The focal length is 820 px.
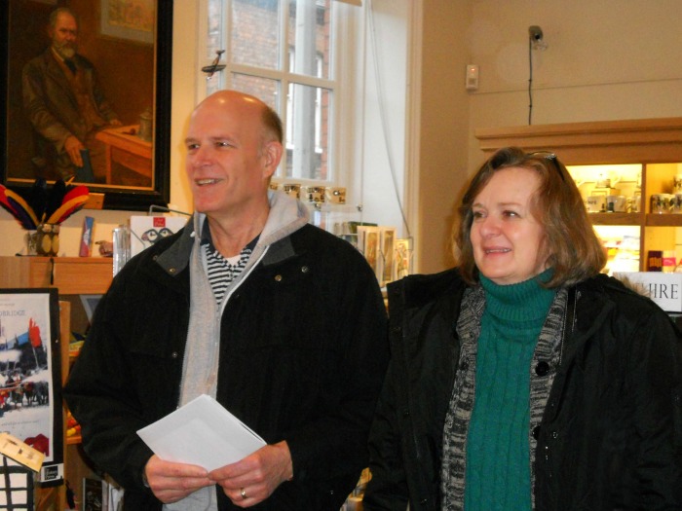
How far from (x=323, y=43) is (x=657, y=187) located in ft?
7.05

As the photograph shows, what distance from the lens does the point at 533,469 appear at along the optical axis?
1.60 metres

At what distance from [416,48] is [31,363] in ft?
10.8

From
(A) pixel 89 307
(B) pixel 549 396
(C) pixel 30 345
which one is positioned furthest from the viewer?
(A) pixel 89 307

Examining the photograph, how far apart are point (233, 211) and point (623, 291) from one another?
0.92 m

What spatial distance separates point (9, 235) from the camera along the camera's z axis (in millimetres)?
3328

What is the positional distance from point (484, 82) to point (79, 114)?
3009 millimetres

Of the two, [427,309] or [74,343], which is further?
[74,343]

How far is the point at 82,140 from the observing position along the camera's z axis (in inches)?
138

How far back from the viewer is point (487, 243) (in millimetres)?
1727

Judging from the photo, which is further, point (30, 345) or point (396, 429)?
point (30, 345)

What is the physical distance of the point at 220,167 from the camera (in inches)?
78.7

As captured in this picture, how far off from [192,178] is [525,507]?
108cm

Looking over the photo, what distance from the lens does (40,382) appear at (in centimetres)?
255

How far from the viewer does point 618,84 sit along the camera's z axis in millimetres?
5145

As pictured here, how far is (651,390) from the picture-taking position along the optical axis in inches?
62.3

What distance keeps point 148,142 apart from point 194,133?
1.76m

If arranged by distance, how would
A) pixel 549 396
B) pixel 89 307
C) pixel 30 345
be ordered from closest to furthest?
pixel 549 396
pixel 30 345
pixel 89 307

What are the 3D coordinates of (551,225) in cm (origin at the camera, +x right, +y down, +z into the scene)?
(44, -6, 171)

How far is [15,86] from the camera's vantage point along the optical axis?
3.29m

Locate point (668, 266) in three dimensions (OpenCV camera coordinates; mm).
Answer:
(1813, 59, 4547)

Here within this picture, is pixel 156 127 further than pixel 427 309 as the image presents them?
Yes

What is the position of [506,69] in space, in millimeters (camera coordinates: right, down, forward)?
(1108, -1248, 5516)
